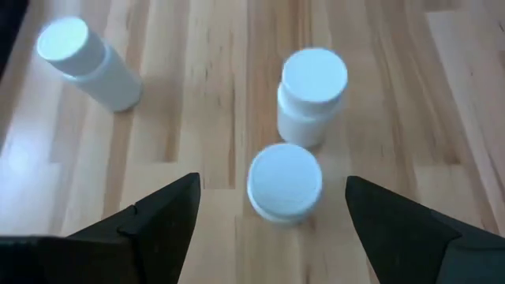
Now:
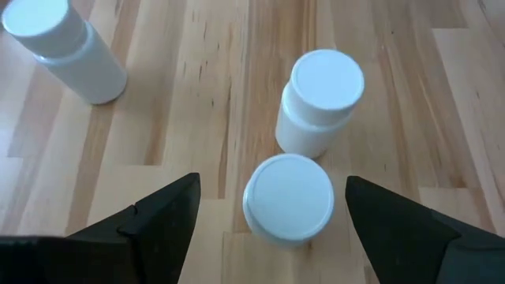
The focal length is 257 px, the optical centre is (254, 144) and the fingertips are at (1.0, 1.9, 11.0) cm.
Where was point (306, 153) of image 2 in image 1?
[302, 142]
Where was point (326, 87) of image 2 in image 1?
[313, 83]
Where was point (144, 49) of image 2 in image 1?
[154, 57]
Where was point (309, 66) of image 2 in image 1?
[297, 65]
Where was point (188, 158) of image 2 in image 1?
[199, 154]
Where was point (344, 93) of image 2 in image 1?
[330, 86]
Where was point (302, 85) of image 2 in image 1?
[291, 82]
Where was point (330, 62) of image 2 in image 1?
[314, 60]
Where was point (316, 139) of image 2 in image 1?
[309, 129]
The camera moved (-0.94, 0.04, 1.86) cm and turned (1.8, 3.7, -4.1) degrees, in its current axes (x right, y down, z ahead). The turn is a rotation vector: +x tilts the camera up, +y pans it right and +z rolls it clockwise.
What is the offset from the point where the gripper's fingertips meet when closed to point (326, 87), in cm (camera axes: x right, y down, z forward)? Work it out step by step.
Match in image 1: (313, 83)
Lens distortion: small
With the camera's turn undone = (313, 83) rotated by (-1.8, -3.7, 4.1) degrees = (299, 96)
Disparity in x = 299 - 326 = -27 px
Pixels from centre = 299 - 254 = 45 px
Depth = (focal length × move right - pixels from centre × move ahead) / disparity = (257 × (-0.94) - 45 × 1.86) / (-27) = (-241.58 - 83.7) / (-27) = -325.28 / (-27) = 12.0 cm
Right of the camera = (x - centre x) × depth / focal length = (326 - 254) × 12.0 / 257 = 3.4 cm
Down from the camera = (y - centre y) × depth / focal length = (87 - 144) × 12.0 / 257 = -2.7 cm
From the fingertips = (right, down, depth) - fingertips = (3.4, -2.7, 12.0) - (1.0, 1.9, 11.0) = (2.4, -4.6, 1.0) cm
Is that point where the fingertips would close? no
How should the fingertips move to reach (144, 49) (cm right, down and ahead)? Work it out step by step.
Match in image 1: (154, 57)
Lens distortion: small
With the camera's turn undone = (154, 57) rotated by (-1.8, -3.7, 4.1) degrees = (142, 56)
Disparity in y = 56 - 49 = 7 px, too small to triangulate
Estimated depth ≈ 22.0 cm
Right of the camera ≈ -9.6 cm
Down from the camera ≈ -8.2 cm
From the fingertips = (right, down, depth) - fingertips = (-9.6, -8.2, 22.0) - (1.0, 1.9, 11.0) = (-10.6, -10.1, 11.0) cm
Is that point where the fingertips would close? no
